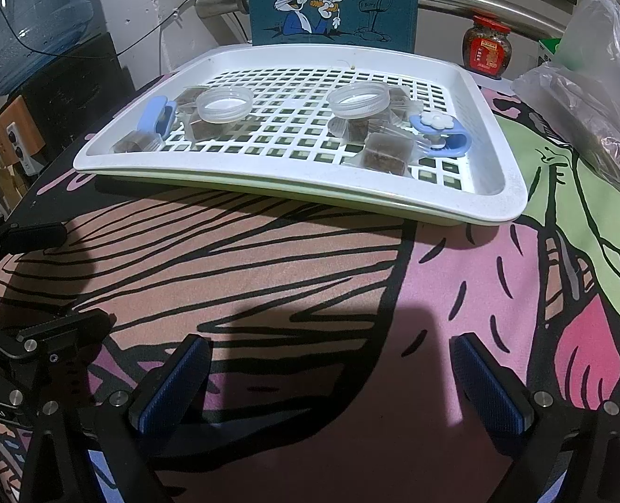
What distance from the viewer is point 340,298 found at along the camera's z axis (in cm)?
12.5

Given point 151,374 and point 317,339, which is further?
point 317,339

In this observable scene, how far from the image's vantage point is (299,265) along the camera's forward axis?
137 mm

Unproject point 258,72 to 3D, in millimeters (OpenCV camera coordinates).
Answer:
(-63, -208, 286)

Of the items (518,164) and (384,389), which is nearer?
(384,389)

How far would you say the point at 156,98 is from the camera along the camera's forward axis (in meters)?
0.19

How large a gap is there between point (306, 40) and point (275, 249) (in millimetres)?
396

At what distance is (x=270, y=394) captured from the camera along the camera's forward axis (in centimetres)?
10.2

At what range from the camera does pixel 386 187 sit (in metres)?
0.11

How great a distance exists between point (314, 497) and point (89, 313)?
12.8cm

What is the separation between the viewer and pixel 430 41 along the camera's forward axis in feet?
1.32

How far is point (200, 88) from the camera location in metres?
0.23

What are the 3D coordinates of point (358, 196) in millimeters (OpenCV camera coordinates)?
(20, -23, 118)

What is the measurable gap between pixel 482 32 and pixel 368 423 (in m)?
0.51

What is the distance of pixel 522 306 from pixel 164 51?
62.1 centimetres

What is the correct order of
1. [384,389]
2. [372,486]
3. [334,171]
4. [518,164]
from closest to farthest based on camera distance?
[372,486], [384,389], [334,171], [518,164]

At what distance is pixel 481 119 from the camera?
0.519 ft

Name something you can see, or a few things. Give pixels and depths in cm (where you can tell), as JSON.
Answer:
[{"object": "bottle", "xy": [32, 11]}, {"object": "tray", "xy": [491, 184], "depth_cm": 13.3}, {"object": "plastic bag", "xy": [618, 81]}]
